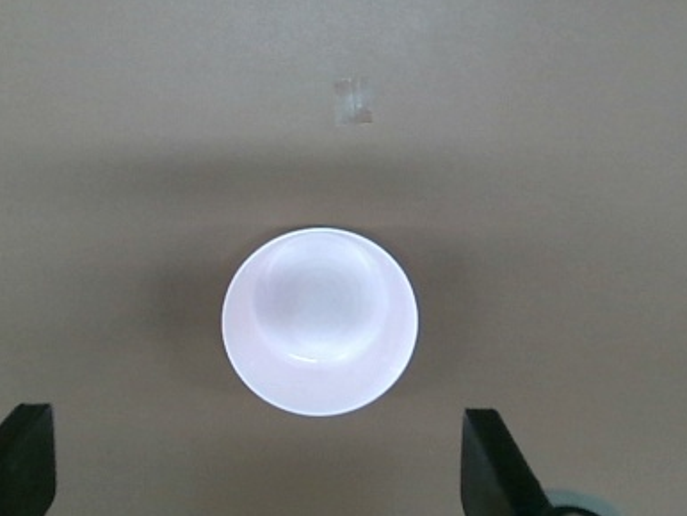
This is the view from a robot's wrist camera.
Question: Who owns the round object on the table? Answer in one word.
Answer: Unknown

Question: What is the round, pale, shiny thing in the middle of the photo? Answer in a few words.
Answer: An empty bowl

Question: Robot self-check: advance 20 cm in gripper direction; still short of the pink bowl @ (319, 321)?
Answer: yes

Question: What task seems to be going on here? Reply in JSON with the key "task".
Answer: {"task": "possibly moving the gripper to pick up a bowl"}

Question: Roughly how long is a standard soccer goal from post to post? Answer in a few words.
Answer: About 7.3 metres (24 feet)

